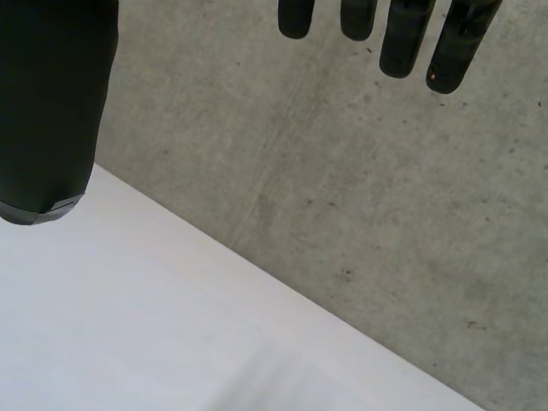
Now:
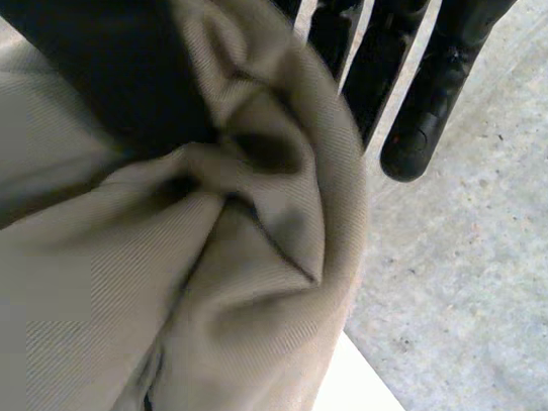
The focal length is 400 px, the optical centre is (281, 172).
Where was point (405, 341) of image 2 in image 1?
[346, 272]
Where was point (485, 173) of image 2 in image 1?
[367, 88]
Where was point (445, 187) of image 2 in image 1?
[335, 114]
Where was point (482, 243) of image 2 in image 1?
[384, 155]
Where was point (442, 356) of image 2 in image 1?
[382, 272]
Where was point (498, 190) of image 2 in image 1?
[382, 100]
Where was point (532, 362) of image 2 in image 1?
[457, 245]
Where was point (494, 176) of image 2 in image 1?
[375, 88]
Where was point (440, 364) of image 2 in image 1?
[382, 279]
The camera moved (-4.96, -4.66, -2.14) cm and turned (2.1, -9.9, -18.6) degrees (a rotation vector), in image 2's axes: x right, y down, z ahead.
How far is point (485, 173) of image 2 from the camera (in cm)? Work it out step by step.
Match in image 1: (367, 88)
Lens distortion: small
Corrected for the turn = (367, 88) rotated by (-2.1, 9.9, 18.6) degrees = (463, 143)
Parallax in y = 143 - 173 = -30 px
Pixels from centre = 143 - 172 = -29 px
Depth = (focal length · move down - pixels from centre · move ahead) / parallax = (400 · (-4.66) - (-29) · (-2.14)) / (-30) = (-1864 - 62.06) / (-30) = -1926.06 / (-30) = 64.2 cm
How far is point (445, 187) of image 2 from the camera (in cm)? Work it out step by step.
Match in image 1: (335, 114)
Lens distortion: small
Corrected for the turn = (335, 114) rotated by (-2.1, 9.9, 18.6) degrees = (420, 159)
Parallax in y = 159 - 187 = -28 px
Pixels from centre = 159 - 172 = -13 px
Depth = (focal length · move down - pixels from centre · move ahead) / parallax = (400 · (-4.66) - (-13) · (-2.14)) / (-28) = (-1864 - 27.82) / (-28) = -1891.82 / (-28) = 67.6 cm
